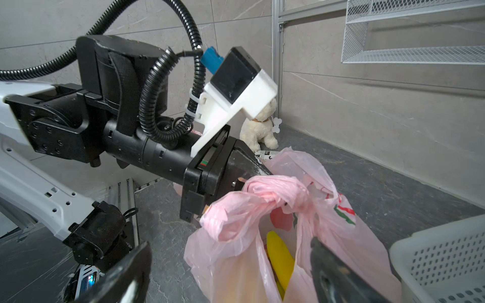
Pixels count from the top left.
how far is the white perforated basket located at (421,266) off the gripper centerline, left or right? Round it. From here, 0.29 m right.
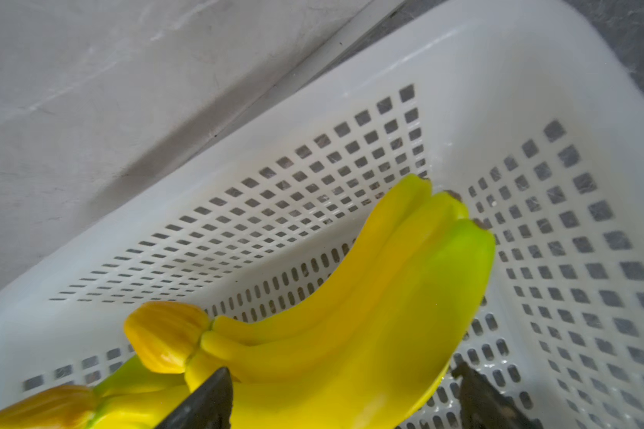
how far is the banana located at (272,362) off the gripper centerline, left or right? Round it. From here, 0.04 m left.
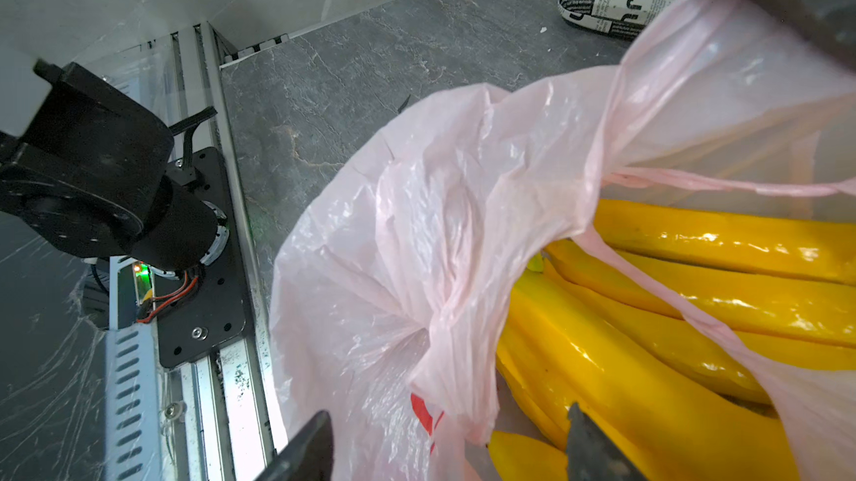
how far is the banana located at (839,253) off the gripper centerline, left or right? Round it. From here, 0.17 m right.
